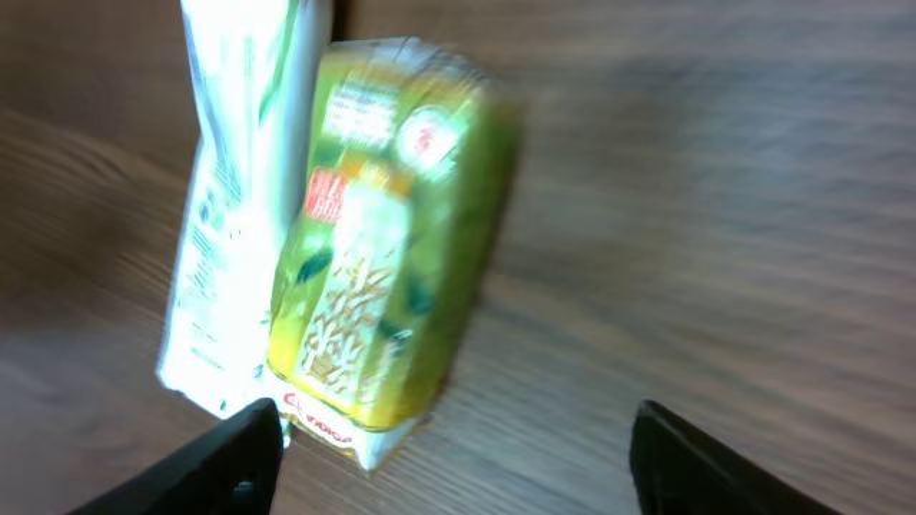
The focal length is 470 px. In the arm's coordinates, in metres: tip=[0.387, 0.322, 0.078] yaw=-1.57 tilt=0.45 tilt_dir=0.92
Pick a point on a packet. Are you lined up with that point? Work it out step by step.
Packet: at (415, 129)
Spot straight below the gripper: (533, 319)
Gap right in the image ≈ -0.026 m
Gap up in the image ≈ 0.063 m
Image right, in the arm's axes = (cos(yaw), sin(yaw)) = (cos(-1.57), sin(-1.57)) = (0.001, -1.000)
Image up, in the arm's axes = (-sin(yaw), cos(yaw)) = (1.000, 0.001)
Move = gap right · image right + gap up · image up = -0.026 · (0.001, -1.000) + 0.063 · (1.000, 0.001) = (0.063, 0.026) m
Target = tip + move = (0.387, 0.322) + (0.063, 0.026) = (0.450, 0.348) m
Length of the move = √(0.063² + 0.026²) = 0.068 m
Lined up (within 0.02 m)? 0.068 ≥ 0.02, so no
